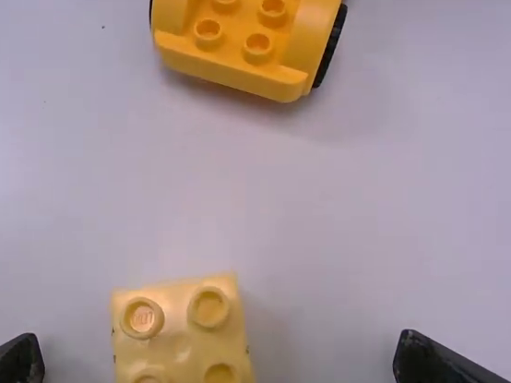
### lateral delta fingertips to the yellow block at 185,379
left 0.008 m

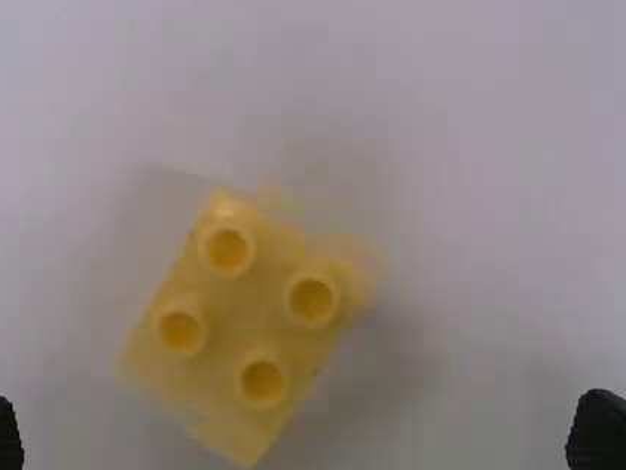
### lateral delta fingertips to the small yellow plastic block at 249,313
left 0.008 m

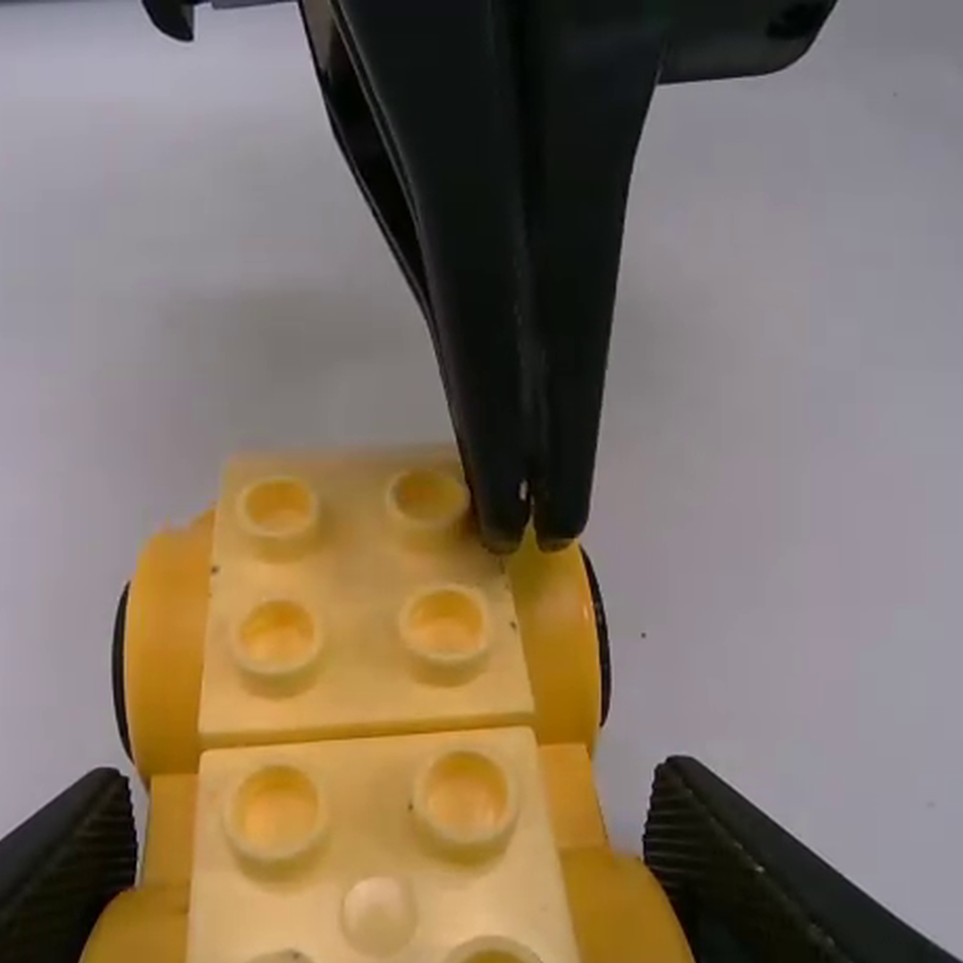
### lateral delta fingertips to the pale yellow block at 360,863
left 0.003 m

